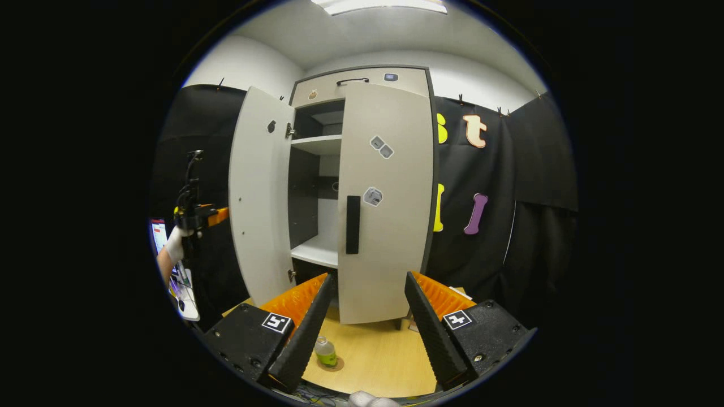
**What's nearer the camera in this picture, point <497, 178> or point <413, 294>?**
point <413, 294>

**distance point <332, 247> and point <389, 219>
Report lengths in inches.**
roughly 14.2 inches

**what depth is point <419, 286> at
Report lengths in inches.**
roughly 4.6 inches

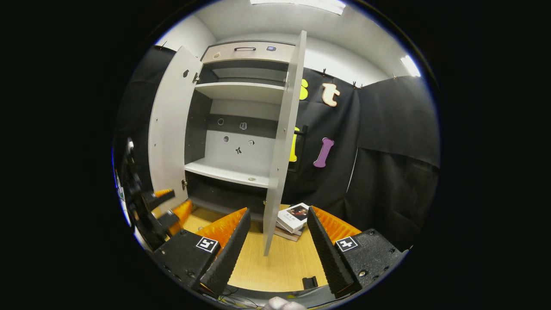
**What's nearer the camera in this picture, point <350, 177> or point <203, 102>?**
point <203, 102>

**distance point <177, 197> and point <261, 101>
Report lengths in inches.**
roughly 29.7 inches

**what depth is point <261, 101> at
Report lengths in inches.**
roughly 26.1 inches

